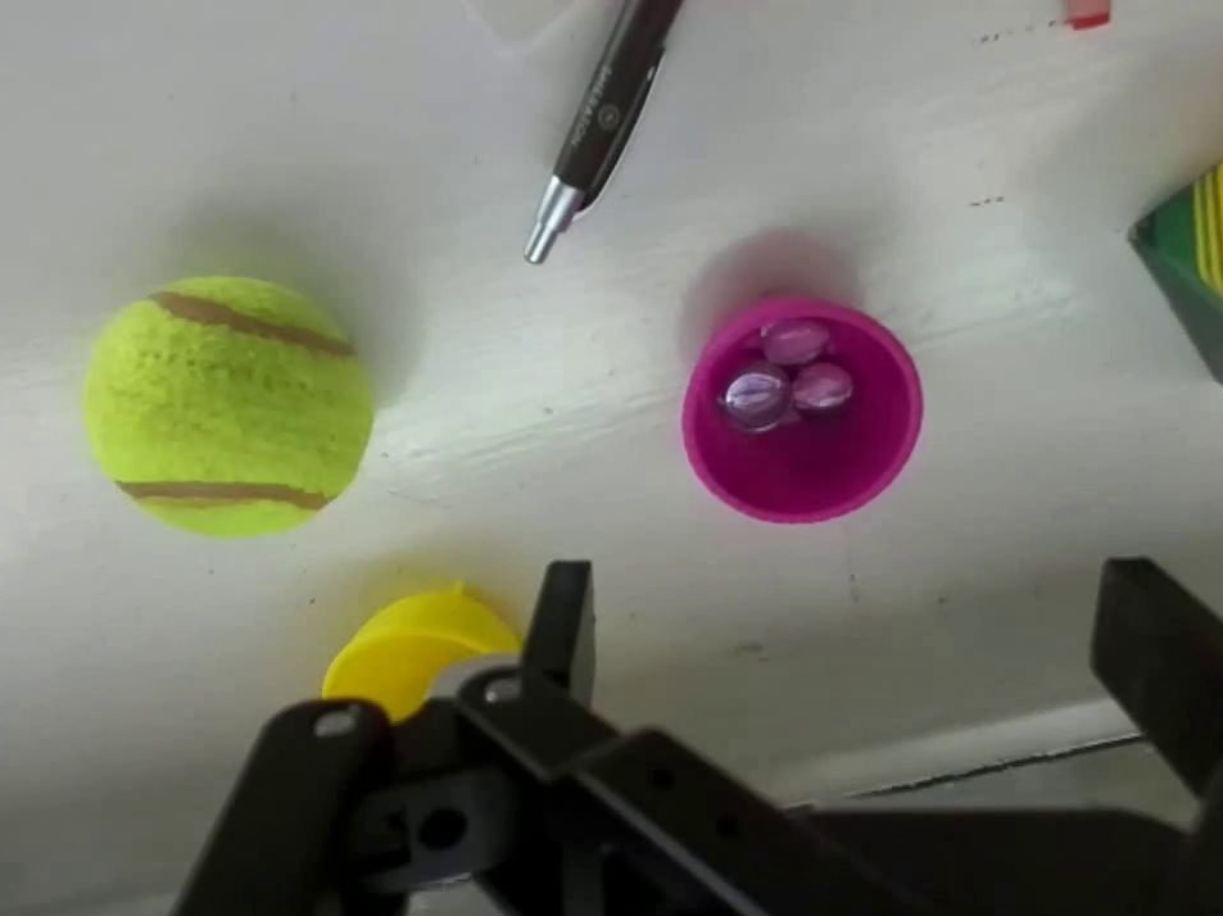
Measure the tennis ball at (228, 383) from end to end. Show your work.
True span ≈ 5.9 cm
Edges: (228, 277), (228, 535)
Apparent span = 535 - 277 = 258 px
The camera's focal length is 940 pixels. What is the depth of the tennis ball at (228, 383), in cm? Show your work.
Distance from the camera = focal length · true span / apparent span = 940 · 5.9 / 258 = 21.5 cm
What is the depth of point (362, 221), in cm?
24.0
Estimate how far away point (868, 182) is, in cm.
23.7
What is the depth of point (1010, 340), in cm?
25.8
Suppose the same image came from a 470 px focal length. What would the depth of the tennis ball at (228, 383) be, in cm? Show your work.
Distance from the camera = focal length · true span / apparent span = 470 · 5.9 / 258 = 10.7 cm
